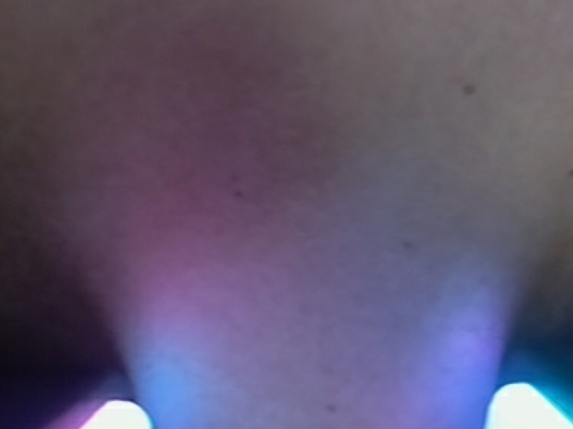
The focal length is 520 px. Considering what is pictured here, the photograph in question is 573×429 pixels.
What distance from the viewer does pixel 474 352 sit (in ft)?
0.21

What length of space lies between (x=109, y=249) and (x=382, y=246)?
0.107ft

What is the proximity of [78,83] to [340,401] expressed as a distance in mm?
50

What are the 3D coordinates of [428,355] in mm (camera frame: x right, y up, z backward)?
(18, -18, -65)

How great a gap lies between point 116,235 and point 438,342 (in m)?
0.04

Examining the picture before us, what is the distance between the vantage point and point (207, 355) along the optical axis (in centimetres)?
6.5

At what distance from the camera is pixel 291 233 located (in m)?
0.06

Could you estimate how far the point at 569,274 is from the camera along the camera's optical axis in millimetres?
62

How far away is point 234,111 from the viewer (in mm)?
57

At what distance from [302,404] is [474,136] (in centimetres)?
4.0

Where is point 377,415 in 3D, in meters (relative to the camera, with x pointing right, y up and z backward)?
(0.012, -0.027, -0.067)

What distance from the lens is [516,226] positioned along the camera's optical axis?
6.1 cm

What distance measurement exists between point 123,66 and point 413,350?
0.159 feet

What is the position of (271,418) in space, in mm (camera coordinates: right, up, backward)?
(-2, -27, -67)

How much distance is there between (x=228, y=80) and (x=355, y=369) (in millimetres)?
39

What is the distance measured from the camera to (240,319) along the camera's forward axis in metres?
0.06

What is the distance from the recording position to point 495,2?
2.14 inches

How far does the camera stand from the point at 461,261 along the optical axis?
6.2 centimetres
